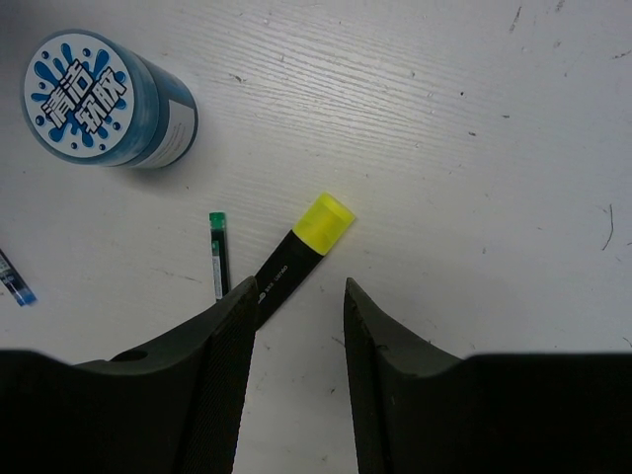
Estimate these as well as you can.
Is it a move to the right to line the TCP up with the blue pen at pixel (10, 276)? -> No.
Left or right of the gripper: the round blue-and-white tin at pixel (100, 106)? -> Confirmed: left.
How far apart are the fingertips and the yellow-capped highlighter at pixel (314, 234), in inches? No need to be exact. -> About 4 in straight-line.
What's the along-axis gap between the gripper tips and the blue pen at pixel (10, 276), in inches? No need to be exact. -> About 3 in, forward only.
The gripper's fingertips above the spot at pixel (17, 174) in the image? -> No.
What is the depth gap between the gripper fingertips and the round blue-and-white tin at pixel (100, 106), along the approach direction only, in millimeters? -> About 88 mm along the axis.
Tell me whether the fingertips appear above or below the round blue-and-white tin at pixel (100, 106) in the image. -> The fingertips appear below the round blue-and-white tin at pixel (100, 106) in the image.
